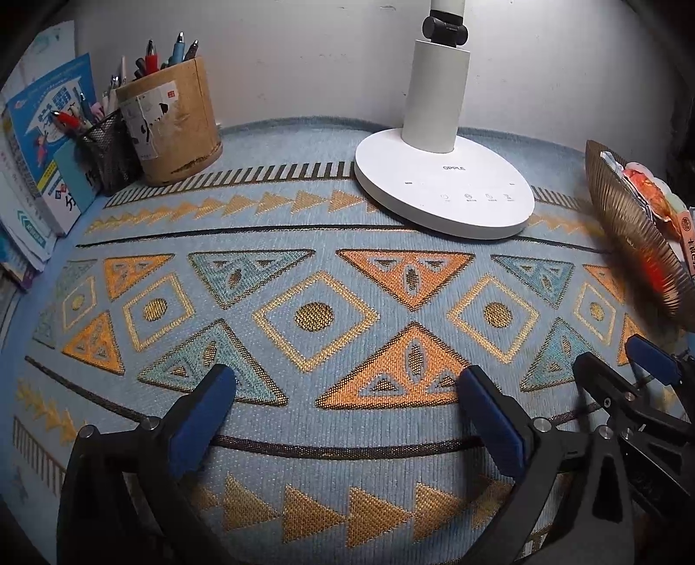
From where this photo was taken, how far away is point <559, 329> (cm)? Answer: 12.6 cm
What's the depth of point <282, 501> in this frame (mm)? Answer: 83 mm
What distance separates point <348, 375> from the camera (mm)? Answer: 117 mm
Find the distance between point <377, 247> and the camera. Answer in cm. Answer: 16.1 cm
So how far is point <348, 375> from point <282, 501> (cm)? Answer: 6.5 cm
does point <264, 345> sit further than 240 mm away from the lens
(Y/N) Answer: N
